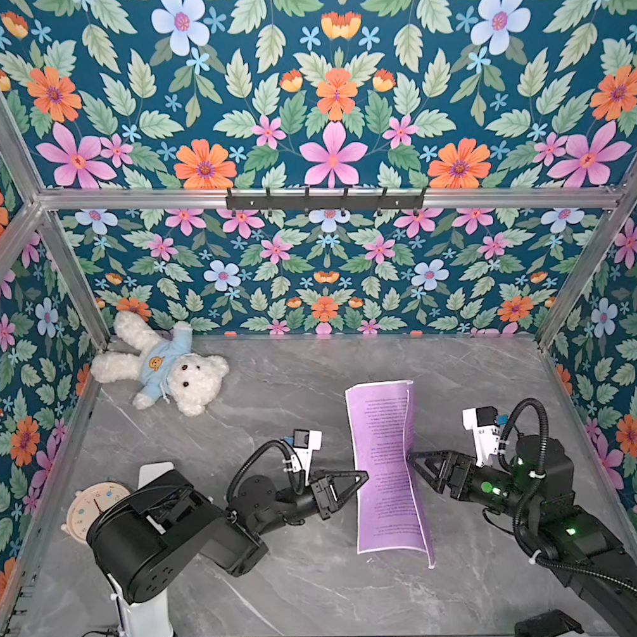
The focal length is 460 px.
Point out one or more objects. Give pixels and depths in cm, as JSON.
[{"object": "black hook rail on frame", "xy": [268, 202], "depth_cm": 93.0}, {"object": "white teddy bear blue shirt", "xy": [165, 365], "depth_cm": 105.1}]
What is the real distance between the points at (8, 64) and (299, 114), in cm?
49.1
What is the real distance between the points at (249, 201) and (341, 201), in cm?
18.4
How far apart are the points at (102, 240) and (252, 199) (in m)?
0.366
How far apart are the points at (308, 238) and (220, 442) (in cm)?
50.1
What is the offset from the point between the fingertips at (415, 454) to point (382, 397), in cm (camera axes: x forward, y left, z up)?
6.0, 4.3, 9.2
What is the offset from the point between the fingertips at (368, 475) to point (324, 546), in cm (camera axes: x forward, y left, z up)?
10.3, 6.8, -15.8
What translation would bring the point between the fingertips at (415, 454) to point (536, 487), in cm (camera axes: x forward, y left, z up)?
-18.5, -10.5, -1.0
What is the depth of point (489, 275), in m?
1.120
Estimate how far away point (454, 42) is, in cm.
74.7
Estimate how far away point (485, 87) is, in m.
0.800
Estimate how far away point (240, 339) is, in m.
1.240
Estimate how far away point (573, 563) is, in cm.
53.8
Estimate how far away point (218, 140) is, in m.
0.869
